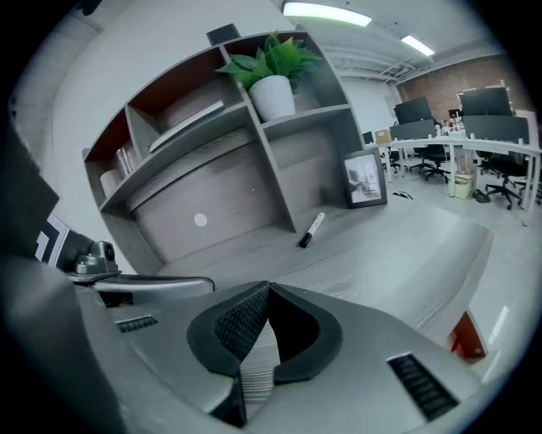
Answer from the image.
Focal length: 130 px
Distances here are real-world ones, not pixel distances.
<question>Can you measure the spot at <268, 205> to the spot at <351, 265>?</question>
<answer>315 millimeters</answer>
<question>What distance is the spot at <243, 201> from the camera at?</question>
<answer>426 millimeters</answer>
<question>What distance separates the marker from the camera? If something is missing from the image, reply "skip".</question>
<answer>299 millimeters</answer>
